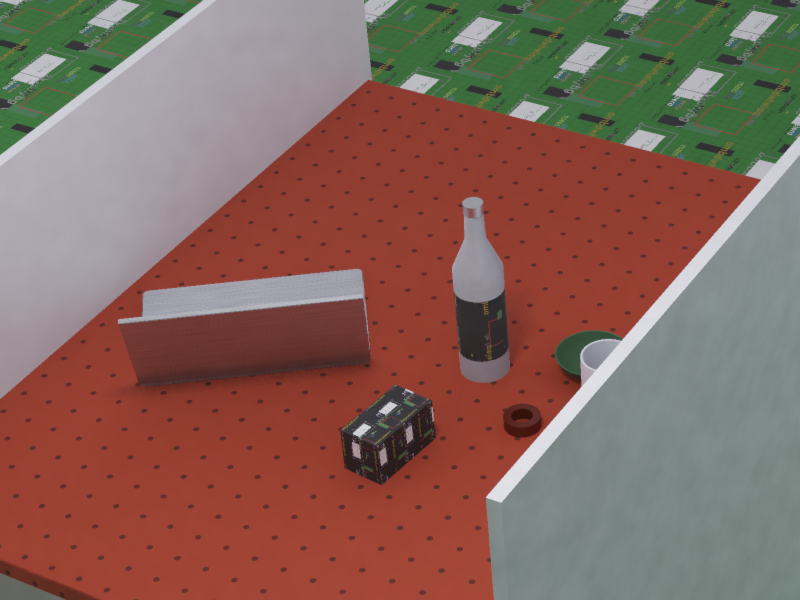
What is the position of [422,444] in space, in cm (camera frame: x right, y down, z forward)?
(3.3, 21.0, 346.9)

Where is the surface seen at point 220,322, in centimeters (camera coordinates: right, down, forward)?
(-26.2, 3.3, 347.6)

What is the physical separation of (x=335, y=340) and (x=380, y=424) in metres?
0.208

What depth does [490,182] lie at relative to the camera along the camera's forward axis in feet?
13.244

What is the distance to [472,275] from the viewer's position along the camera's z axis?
3.482 metres

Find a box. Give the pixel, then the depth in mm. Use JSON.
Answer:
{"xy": [388, 434], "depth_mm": 3394}

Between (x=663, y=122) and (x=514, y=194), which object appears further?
(x=663, y=122)

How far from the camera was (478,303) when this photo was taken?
350.5 cm

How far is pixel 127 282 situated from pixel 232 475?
0.531m

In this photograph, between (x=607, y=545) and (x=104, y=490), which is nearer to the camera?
(x=607, y=545)

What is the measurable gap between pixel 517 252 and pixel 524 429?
1.555 feet

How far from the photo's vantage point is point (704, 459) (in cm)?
320.3

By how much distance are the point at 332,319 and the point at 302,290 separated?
309mm

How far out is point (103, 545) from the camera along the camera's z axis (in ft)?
11.026

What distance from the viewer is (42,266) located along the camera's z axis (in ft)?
12.013

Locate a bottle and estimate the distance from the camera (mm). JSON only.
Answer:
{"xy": [480, 301], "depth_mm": 3503}

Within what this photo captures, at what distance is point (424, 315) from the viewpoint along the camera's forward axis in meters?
3.743

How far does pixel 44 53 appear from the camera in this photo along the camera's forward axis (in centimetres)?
607.2

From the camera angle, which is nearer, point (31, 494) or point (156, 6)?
point (31, 494)
